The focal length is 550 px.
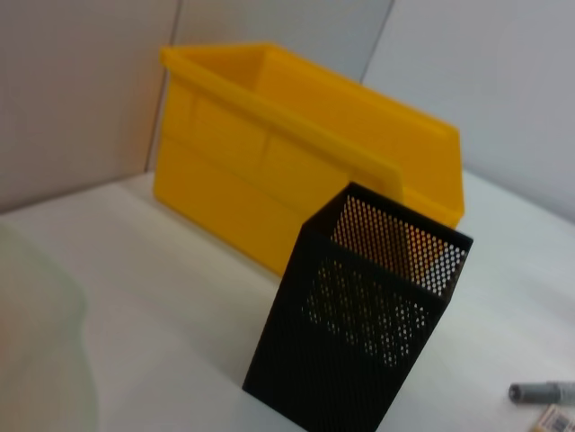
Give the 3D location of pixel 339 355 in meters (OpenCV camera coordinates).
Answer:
(0.027, 0.065, 0.258)

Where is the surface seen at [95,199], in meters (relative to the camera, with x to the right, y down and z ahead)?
(-0.138, -0.015, 0.410)

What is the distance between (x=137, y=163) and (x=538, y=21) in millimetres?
504

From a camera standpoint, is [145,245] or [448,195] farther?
[448,195]

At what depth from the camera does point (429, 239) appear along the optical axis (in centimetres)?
29.5

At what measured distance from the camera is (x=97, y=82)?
375mm

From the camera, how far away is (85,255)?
1.157ft

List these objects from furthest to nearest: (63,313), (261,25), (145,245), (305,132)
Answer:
(261,25)
(145,245)
(305,132)
(63,313)

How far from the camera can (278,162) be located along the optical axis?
0.35 m

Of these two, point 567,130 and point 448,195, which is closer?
point 448,195

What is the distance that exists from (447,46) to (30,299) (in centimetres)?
61.9

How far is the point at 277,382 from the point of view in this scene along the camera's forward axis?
11.14 inches

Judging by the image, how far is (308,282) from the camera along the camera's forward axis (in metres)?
0.25

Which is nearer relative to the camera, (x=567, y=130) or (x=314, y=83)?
(x=314, y=83)

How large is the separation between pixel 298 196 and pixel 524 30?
46.8 centimetres

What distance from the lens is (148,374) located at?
287mm

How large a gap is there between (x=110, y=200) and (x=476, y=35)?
20.10 inches

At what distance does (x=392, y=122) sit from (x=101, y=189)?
0.23 m

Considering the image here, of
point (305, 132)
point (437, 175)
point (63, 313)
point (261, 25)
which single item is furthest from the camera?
point (261, 25)

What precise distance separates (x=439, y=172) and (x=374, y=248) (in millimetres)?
152

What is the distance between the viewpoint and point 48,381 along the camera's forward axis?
0.23 meters

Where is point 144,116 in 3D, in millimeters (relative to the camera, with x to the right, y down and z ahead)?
(-108, -80, 431)

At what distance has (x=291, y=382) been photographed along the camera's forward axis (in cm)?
27.8
